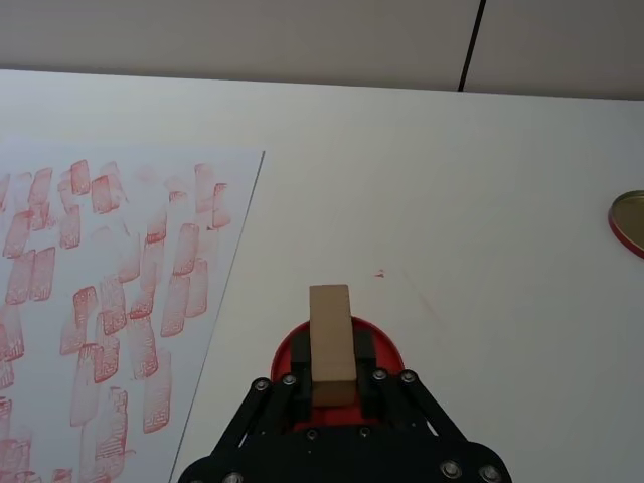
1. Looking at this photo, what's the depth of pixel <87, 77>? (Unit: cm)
37.9 centimetres
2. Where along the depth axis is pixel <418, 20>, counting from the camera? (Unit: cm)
31.9 centimetres
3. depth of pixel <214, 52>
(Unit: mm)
361 millimetres
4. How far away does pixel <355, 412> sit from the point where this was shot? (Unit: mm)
162 millimetres
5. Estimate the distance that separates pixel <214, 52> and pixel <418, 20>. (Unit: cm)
18.1 centimetres
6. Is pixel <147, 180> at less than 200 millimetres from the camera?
no
